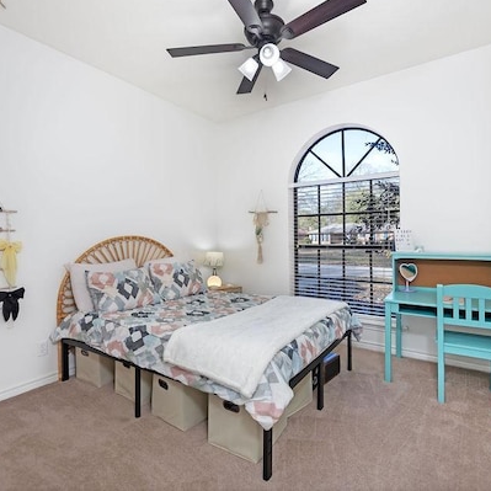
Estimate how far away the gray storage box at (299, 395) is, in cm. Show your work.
Edge pixels: (313, 384), (285, 411)
True size ≈ 27.9 cm
Size in pixels = √((313 - 285)² + (411 - 384)²) = 39 px
Focal length ≈ 330 px
Distance from the camera = focal length × true size / size in pixels = 330 × 27.9 / 39 = 236.1 cm
